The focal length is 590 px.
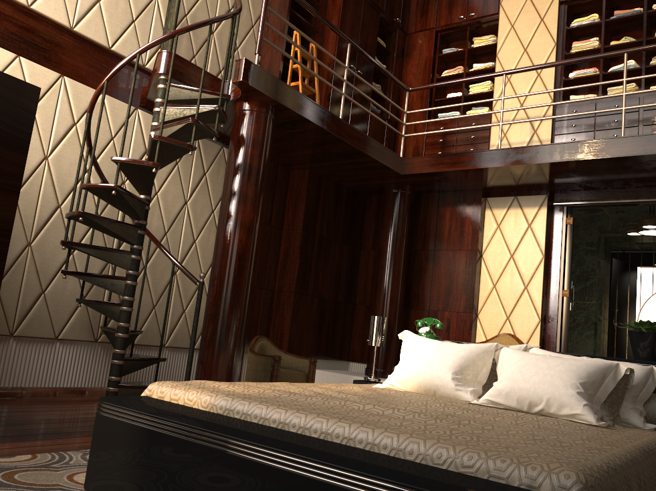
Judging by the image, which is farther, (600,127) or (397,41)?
(397,41)

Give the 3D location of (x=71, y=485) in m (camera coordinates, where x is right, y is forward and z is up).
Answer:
(-0.86, 2.00, -0.81)

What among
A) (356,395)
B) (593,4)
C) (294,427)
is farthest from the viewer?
(593,4)

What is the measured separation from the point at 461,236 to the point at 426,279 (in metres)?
0.55

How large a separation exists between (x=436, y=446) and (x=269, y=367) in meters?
3.21

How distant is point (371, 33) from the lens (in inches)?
250

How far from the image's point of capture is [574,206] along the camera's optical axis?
555 centimetres

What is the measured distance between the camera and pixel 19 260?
3.79 meters

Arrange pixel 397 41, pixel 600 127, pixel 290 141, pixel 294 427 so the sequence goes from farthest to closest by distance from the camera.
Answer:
pixel 397 41, pixel 600 127, pixel 290 141, pixel 294 427

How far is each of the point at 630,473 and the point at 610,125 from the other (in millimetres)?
4549

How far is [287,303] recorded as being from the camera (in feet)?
18.5

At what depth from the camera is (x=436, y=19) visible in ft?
22.1

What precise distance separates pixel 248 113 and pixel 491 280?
2.90 metres

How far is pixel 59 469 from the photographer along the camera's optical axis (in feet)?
7.17

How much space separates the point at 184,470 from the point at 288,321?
4.05 m

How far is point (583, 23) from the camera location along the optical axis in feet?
19.1

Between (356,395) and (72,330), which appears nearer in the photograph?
(356,395)

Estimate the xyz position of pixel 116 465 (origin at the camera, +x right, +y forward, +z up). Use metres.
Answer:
(-0.61, 1.70, -0.63)

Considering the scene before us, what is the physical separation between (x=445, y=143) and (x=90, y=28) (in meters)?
3.68

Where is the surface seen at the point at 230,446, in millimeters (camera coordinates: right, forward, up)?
(-241, 1465, -497)

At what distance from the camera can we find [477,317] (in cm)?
572

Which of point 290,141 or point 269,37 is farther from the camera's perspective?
point 269,37

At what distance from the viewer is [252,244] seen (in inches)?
163
